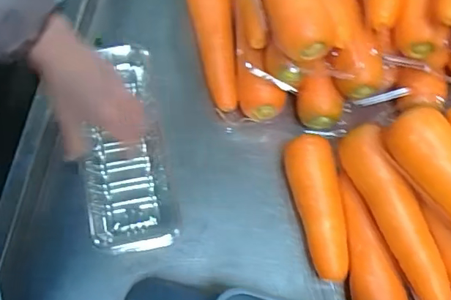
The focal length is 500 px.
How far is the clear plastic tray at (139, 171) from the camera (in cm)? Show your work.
Opposite edges: (111, 46), (136, 251)
True span ~ 23.6 cm
Span in pixels = sqrt((136 - 111)**2 + (251 - 46)**2) = 207 px
Distance = focal length * true span / span in pixels = 500 * 23.6 / 207 = 57.0 cm
